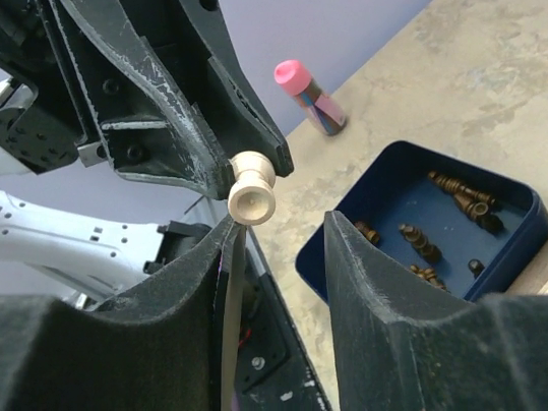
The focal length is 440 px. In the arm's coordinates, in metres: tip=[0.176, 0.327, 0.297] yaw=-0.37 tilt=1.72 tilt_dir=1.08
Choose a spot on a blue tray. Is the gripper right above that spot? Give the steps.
Blue tray: at (392, 197)
Where the gripper would land: (284, 219)
Error right in the image: about -0.052 m (measured in the arm's xy plane; from this camera angle, the point appears right of the landing spot)
Error up in the image: about 0.266 m
Image right, in the arm's axes = (cos(yaw), sin(yaw)) = (cos(-0.37), sin(-0.37)) = (0.932, -0.362)
Image up, in the arm's axes = (-sin(yaw), cos(yaw)) = (0.362, 0.932)
Move = error right * image right + error up * image up = -0.052 * (0.932, -0.362) + 0.266 * (0.362, 0.932) = (0.048, 0.267) m
New position = tip + move = (0.176, 0.327) + (0.048, 0.267) = (0.224, 0.594) m
Distance to move = sqrt(0.048^2 + 0.267^2) = 0.271 m
Lined up (within 0.02 m)? 0.271 >= 0.02, so no
